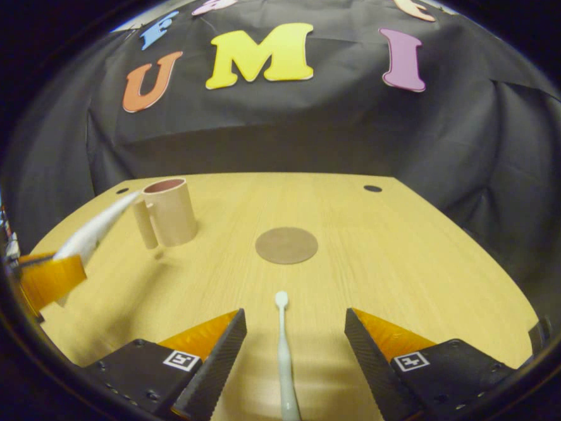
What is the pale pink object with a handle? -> It is a mug.
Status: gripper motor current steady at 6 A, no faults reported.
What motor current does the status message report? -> 6 A
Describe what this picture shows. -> A gripper camera looks over a light wooden table with a pink mug, a round coaster-like disc and a thin pale stick-shaped item, in front of a dark cloth with colourful letters.
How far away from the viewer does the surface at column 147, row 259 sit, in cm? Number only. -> 23.3
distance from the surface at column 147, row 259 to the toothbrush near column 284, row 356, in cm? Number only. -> 22.8
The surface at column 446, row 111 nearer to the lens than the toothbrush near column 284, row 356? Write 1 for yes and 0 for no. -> 0
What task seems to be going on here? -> Picking up and handling tabletop items
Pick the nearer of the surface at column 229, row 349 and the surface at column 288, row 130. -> surface at column 229, row 349
